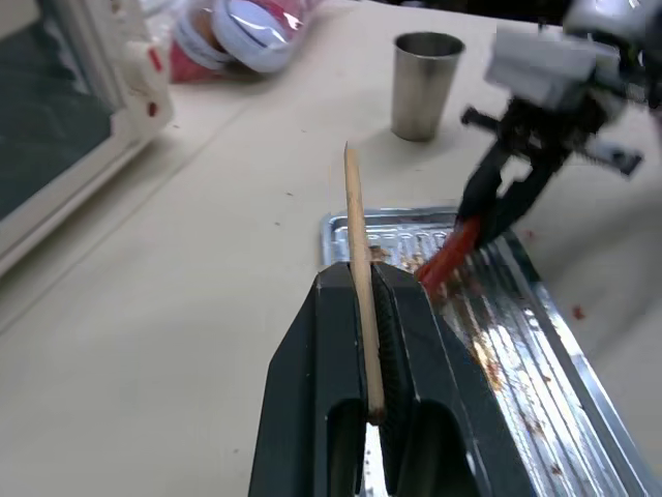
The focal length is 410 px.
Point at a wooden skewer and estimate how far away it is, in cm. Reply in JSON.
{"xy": [359, 253], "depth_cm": 9.9}
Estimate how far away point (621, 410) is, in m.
0.210
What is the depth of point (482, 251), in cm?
28.5
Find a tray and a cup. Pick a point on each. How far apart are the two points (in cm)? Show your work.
Tray: at (577, 450), depth: about 18.9 cm
Cup: at (435, 64), depth: about 34.4 cm
Difference across the image: about 25.5 cm
Depth difference = 34.4 - 18.9 = 15.5 cm
Straight-line distance = sqrt(difference across the image^2 + depth difference^2) = sqrt(25.5^2 + 15.5^2) = 29.8 cm
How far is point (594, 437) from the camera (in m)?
0.193
